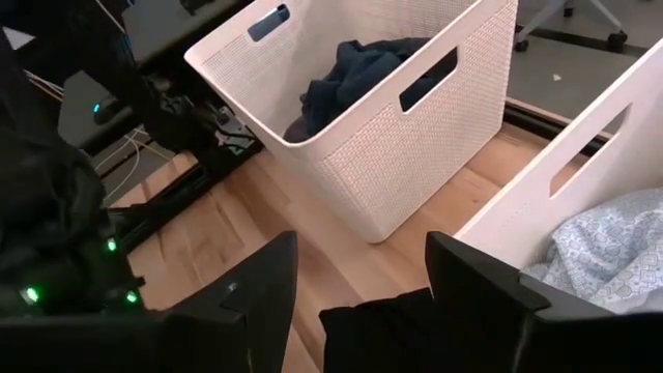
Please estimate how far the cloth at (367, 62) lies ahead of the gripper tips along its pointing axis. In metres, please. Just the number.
0.355
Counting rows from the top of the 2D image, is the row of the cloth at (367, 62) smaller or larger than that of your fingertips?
Smaller
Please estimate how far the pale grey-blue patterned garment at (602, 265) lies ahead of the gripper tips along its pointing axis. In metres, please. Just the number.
0.098
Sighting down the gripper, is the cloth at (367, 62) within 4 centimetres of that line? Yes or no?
No
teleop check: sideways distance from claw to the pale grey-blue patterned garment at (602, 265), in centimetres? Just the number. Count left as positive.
-16.9
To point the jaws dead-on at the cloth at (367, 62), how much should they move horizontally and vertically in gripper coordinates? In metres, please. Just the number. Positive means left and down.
(-0.026, -0.054)
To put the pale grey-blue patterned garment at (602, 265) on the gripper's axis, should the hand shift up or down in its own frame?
down
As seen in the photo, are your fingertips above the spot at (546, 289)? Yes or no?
Yes
